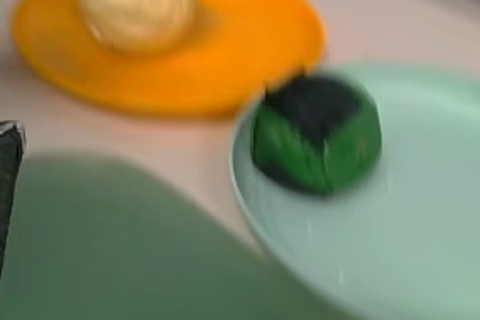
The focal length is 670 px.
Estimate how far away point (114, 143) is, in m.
0.35
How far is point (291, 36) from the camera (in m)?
0.44
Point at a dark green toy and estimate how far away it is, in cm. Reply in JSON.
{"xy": [316, 137], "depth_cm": 29.3}
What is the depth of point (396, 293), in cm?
26.6
